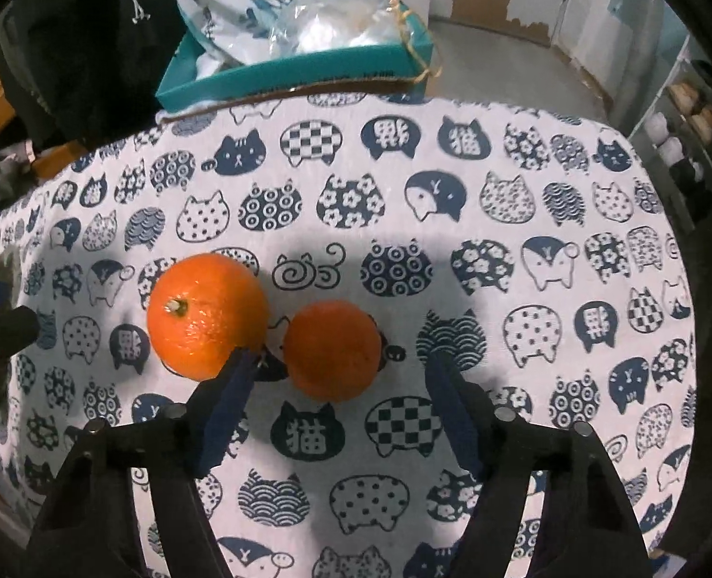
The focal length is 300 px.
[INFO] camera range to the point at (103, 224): 17.0 centimeters
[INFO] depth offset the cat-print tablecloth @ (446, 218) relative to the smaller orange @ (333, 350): 5.2 centimeters
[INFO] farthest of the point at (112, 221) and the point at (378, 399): The point at (112, 221)
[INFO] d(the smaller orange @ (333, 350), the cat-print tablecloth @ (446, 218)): 10.6 centimeters
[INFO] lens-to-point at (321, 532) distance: 11.8 centimeters
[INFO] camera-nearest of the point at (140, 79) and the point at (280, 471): The point at (280, 471)
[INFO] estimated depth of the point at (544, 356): 14.5 centimeters
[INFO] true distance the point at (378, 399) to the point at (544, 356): 10.0 centimeters
